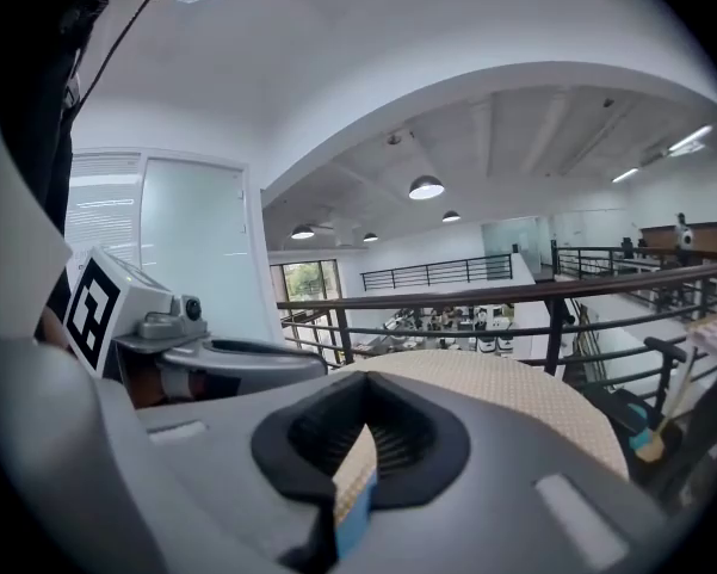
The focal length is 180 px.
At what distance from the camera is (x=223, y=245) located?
143.2 cm

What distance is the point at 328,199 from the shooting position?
5.394 m

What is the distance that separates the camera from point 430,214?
6.624m

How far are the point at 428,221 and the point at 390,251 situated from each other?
2.204 metres

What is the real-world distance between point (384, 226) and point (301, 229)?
464.8 cm

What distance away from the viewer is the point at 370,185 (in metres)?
4.672

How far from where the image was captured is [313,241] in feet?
19.522

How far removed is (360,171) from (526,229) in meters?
6.677

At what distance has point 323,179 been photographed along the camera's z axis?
4.216 meters

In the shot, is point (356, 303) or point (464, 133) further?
point (464, 133)

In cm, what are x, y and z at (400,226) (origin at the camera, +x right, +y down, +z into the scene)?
(180.7, -265.9, 742.7)

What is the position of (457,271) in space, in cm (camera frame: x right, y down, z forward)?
(404.4, -62.3, 669.8)

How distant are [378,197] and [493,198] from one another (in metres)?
4.311

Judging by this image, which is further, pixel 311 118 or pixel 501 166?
pixel 501 166

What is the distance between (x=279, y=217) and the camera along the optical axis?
4843 mm

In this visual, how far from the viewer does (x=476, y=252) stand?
619.1 centimetres

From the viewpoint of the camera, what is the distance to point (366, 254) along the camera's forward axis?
8846 mm

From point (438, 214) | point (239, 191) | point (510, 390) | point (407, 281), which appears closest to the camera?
point (510, 390)

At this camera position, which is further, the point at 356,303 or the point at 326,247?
the point at 326,247

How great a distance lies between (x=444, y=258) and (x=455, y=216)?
2.212m

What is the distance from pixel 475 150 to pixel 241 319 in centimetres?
609.4

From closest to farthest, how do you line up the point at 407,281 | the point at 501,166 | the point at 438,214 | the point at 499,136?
the point at 499,136 < the point at 501,166 < the point at 438,214 < the point at 407,281

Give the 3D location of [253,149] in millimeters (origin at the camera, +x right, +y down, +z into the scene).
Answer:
(-1188, -1506, 1542)
